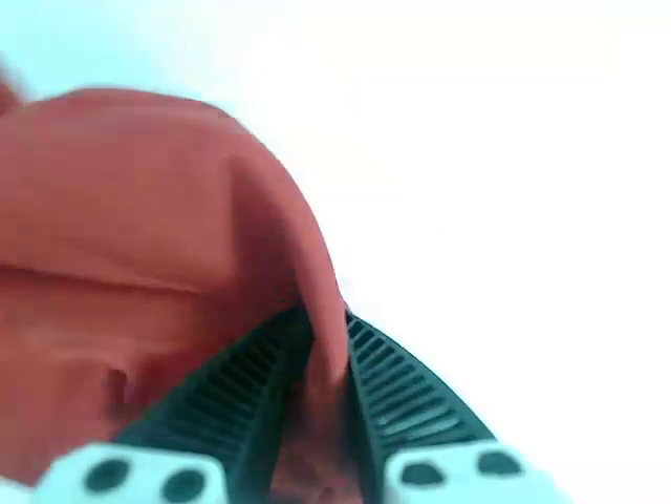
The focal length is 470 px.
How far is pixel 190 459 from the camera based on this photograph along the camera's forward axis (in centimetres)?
7.5

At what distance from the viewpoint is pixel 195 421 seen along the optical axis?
0.290 feet

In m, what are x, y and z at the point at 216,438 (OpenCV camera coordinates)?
(-0.023, 0.033, 0.085)

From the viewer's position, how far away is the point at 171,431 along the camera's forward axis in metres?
0.09

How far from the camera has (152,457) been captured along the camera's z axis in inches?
2.96

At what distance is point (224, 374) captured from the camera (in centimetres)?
10.2

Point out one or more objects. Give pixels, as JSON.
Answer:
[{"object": "red shirt", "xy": [158, 210]}]

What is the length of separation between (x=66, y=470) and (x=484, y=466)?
6.6cm

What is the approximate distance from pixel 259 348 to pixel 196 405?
2.3 cm

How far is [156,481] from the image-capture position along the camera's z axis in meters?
0.07

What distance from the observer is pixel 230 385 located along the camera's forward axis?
98mm

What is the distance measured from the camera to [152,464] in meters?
0.07

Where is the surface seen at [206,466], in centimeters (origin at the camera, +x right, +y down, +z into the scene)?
(-2.2, 3.3, 7.3)
